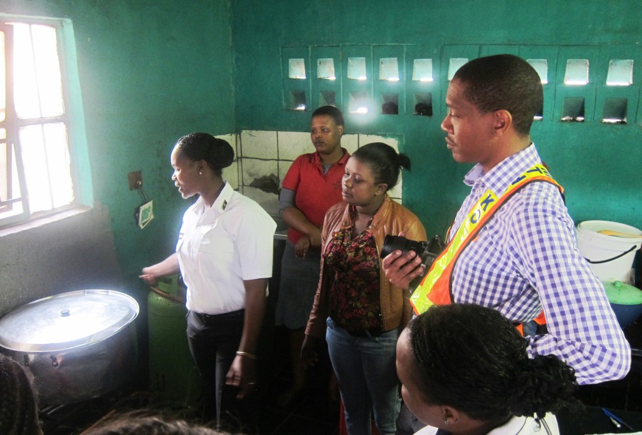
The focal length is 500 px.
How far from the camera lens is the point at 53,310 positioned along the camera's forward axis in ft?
7.64

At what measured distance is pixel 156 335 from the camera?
2877 millimetres

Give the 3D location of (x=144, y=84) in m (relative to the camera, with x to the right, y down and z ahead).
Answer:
(-1.09, -0.82, 3.09)

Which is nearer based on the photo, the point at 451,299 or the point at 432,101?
the point at 451,299

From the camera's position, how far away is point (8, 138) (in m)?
2.47

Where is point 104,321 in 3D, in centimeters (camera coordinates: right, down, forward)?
(-96, 46, 221)

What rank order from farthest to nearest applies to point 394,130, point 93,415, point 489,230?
point 394,130
point 93,415
point 489,230

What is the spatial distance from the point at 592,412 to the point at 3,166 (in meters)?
2.75

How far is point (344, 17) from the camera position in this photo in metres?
3.41

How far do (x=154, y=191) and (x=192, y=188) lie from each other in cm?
113

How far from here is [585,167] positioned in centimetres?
298

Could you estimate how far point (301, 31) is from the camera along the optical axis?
11.7 ft

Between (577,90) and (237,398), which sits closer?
(237,398)

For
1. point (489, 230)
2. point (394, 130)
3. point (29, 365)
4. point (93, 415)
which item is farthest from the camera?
point (394, 130)

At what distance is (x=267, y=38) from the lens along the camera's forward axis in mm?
3686

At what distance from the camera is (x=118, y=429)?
69 cm

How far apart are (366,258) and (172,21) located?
2166 millimetres

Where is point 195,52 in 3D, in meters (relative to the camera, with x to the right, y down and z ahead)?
(-0.87, -1.15, 3.47)

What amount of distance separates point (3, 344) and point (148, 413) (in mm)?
1520

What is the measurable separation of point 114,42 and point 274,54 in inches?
47.5

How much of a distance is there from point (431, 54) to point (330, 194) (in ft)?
3.67

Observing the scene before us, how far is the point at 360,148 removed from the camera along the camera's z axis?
2287mm

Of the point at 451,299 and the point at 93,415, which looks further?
the point at 93,415
